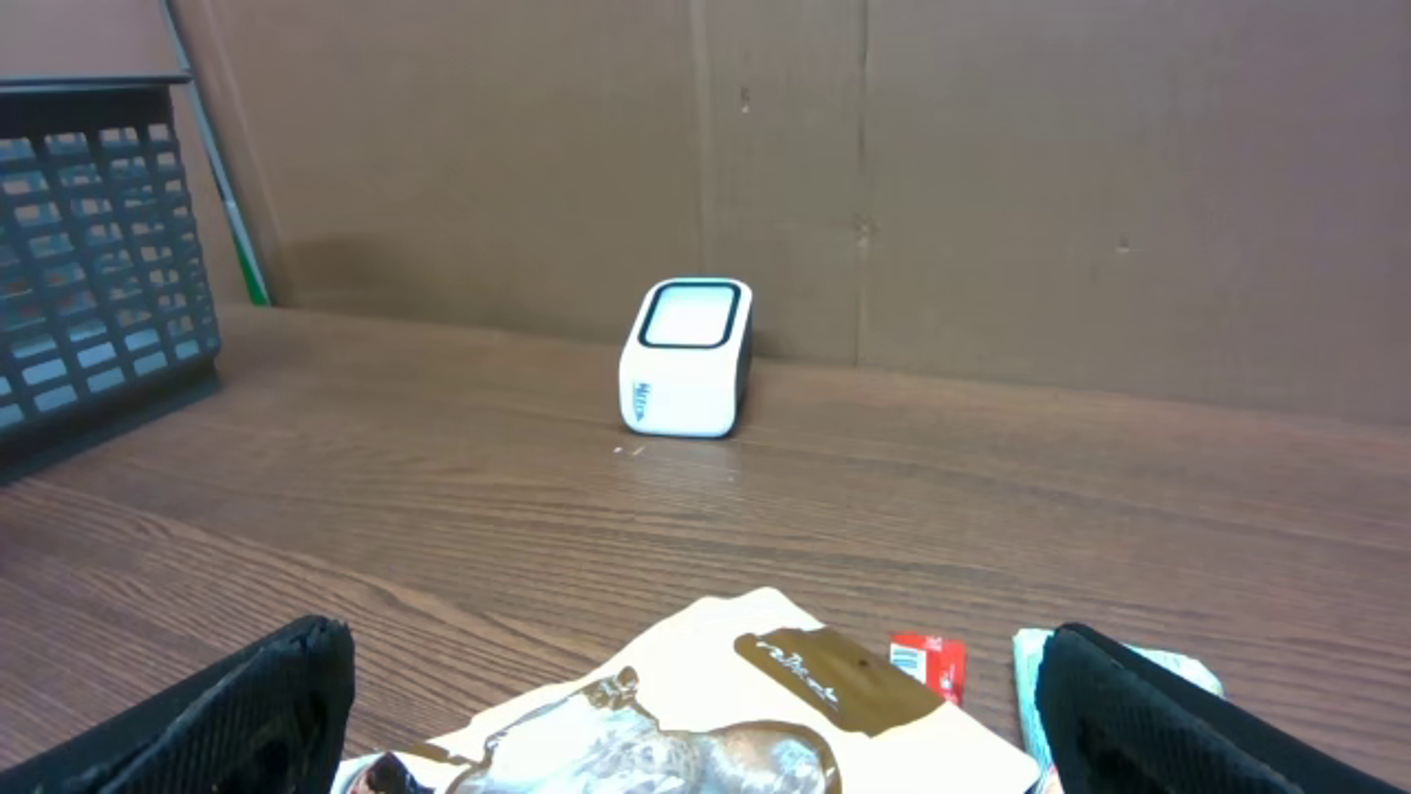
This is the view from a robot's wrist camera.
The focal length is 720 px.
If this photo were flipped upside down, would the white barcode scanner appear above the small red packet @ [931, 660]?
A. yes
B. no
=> B
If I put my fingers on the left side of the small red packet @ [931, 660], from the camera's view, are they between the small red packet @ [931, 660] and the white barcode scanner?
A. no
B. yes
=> B
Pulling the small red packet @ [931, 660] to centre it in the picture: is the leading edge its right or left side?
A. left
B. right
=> A
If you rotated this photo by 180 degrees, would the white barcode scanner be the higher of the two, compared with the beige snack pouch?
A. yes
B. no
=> B
